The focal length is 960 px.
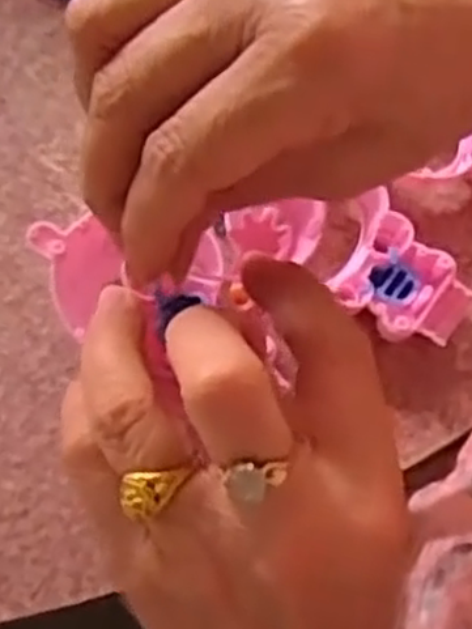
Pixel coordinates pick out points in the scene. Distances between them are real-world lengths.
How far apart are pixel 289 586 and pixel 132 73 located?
0.411 feet

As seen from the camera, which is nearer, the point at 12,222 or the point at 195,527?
the point at 195,527

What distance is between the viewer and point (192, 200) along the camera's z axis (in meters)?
0.225

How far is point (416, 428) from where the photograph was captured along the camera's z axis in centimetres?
34.9

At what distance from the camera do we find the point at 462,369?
1.174 ft

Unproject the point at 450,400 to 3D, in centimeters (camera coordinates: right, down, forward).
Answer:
(7.7, 3.1, 35.3)

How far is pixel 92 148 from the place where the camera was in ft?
0.763

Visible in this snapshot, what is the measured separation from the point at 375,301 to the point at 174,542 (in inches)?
5.77

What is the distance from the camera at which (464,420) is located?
348 millimetres

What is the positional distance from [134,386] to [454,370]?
0.164m

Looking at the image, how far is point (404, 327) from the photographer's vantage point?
1.114 feet

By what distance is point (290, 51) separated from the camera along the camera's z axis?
205 millimetres

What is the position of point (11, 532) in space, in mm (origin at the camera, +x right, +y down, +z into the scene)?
(-78, 75, 328)

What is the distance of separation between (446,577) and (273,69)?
196mm

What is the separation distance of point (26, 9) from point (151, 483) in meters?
0.266

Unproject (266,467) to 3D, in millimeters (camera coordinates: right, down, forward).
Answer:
(6, 33, 211)

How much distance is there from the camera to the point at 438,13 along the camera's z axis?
223mm

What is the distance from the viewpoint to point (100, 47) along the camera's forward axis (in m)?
0.229

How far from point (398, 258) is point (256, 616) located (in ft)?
0.534
